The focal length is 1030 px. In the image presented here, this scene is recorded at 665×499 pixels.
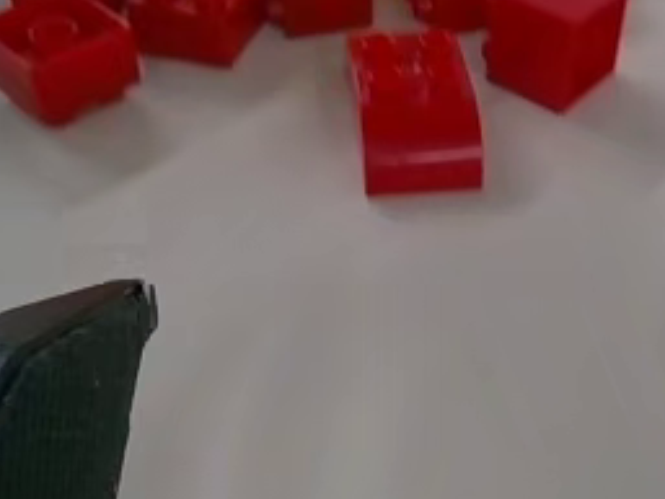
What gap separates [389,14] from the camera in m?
0.319

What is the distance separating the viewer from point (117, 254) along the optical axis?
247mm

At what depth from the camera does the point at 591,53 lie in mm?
283

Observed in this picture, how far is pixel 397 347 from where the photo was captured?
0.225 m

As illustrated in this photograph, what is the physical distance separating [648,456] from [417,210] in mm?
90

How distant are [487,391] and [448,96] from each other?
80 mm

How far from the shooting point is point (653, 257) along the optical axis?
24.4cm

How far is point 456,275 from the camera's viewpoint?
242mm

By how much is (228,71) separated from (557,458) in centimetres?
15.9

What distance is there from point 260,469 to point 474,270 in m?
0.074

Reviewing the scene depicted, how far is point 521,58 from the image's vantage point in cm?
28.4

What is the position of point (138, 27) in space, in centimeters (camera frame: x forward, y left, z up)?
(29.6, 5.4, 6.3)

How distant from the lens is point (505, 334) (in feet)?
0.745

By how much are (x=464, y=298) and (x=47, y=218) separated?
0.103 m

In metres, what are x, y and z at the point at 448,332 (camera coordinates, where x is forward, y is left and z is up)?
(0.228, -0.026, -0.019)

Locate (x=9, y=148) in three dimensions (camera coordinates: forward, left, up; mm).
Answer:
(280, 84, 27)

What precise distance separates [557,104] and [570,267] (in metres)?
0.062

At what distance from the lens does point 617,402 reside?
0.688ft
